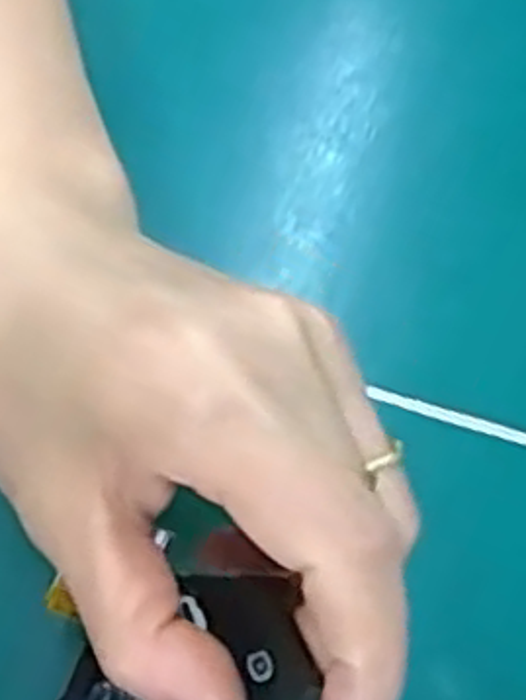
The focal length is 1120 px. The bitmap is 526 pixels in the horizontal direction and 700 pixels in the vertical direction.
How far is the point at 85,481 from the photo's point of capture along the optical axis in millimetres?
193

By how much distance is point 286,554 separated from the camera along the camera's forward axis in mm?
172

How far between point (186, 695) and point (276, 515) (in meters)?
0.042

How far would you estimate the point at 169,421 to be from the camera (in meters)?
0.178

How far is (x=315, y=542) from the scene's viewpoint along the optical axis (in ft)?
0.558

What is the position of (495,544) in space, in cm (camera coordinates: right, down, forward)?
(6.2, 5.2, 30.0)

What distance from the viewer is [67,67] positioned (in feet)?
0.882

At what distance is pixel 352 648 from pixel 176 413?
0.149 ft

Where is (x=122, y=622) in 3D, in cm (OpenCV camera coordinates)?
(-2.5, 4.8, 19.3)

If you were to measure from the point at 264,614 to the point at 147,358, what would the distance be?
58 millimetres

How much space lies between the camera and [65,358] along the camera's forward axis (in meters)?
0.191

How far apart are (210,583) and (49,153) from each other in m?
0.100

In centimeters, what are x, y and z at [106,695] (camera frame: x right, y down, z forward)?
(-3.0, 6.7, 21.4)

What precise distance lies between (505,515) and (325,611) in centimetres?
14.1

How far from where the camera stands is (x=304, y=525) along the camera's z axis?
0.560ft

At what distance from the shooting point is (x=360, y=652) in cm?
17.1

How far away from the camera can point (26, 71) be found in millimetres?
257

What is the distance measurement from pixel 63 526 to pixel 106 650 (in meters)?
0.023
